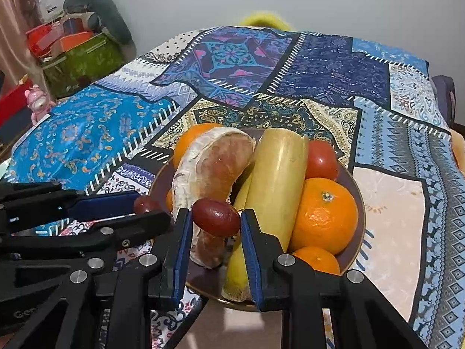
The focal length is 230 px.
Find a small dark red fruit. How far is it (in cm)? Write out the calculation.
Location: (215, 217)
Endpoints: (211, 234), (220, 201)
Size in pixels = √((220 - 211)² + (234 - 201)²) = 34 px
True size ≈ 1.7 cm
Depth = focal length · true size / size in pixels = 230 · 1.7 / 34 = 11.5 cm
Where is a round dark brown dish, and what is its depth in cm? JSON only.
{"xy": [205, 281], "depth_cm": 14.3}
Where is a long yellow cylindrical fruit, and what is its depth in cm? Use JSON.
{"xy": [277, 177], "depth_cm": 13.1}
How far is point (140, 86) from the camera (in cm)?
38.8
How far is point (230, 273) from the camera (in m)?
0.125
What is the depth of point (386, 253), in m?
0.143
